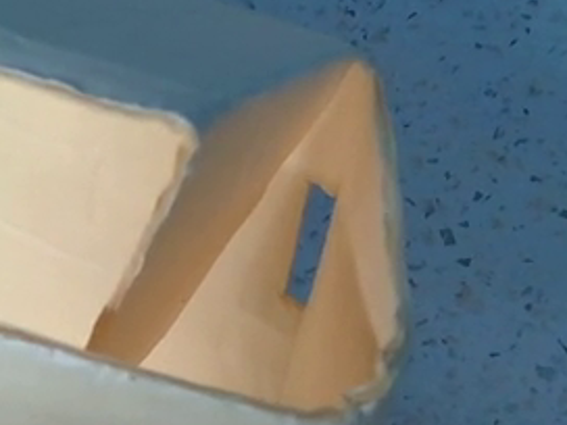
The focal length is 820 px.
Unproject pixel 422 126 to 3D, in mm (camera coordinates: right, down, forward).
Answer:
(35, -22, 223)

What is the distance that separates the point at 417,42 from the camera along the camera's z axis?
231 mm

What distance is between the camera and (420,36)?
0.760ft

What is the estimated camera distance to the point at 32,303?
147 mm

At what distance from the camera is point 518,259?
8.12 inches

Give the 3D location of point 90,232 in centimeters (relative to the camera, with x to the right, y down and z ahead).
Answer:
(-3.1, 0.3, 12.9)

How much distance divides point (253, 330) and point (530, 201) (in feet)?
0.302

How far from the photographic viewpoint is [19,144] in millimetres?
123

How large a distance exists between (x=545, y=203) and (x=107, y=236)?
0.123 metres

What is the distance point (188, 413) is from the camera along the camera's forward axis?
0.226 feet

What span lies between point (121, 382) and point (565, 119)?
0.567 ft

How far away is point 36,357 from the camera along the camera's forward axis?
70 millimetres

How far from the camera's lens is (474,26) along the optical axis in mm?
229

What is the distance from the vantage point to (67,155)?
0.121m

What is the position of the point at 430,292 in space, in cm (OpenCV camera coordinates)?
(3.6, 2.0, 20.7)
